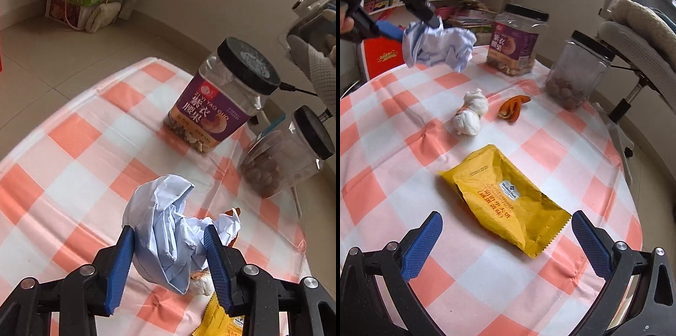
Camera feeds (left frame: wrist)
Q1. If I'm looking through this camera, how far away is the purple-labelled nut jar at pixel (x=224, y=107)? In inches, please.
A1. 9.9 inches

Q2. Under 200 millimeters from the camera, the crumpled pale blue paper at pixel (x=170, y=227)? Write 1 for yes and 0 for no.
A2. 1

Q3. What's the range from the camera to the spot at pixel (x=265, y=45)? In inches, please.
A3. 33.0 inches

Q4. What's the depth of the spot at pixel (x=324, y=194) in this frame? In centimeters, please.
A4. 103.7 centimeters

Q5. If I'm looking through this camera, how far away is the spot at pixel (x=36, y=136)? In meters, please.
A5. 0.231 meters

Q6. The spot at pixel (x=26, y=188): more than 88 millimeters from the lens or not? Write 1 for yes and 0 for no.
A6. 1

